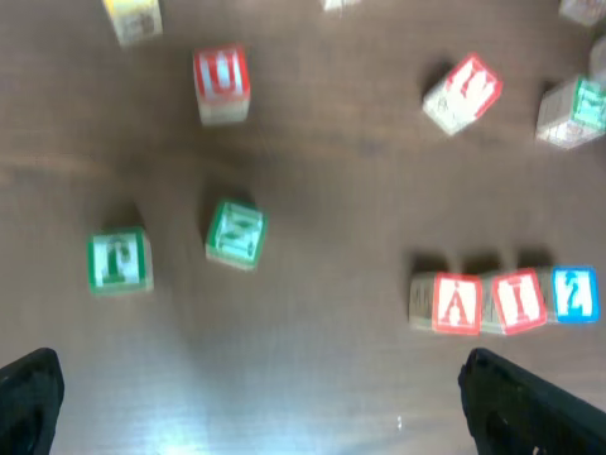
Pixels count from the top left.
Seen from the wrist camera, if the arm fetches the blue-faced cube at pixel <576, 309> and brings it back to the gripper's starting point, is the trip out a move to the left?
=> no
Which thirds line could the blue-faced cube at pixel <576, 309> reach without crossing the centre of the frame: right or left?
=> right
